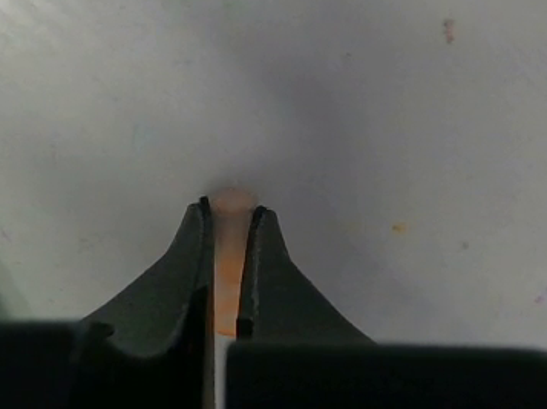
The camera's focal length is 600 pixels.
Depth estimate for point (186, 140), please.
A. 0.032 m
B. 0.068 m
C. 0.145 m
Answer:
C. 0.145 m
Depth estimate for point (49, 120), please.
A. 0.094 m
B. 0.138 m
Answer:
B. 0.138 m
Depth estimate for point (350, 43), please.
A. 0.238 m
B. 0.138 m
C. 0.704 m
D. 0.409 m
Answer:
B. 0.138 m
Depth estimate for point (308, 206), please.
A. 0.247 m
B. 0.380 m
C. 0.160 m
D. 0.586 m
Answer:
C. 0.160 m
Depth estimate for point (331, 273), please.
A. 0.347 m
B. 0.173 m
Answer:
B. 0.173 m
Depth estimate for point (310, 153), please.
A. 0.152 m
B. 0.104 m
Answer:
A. 0.152 m
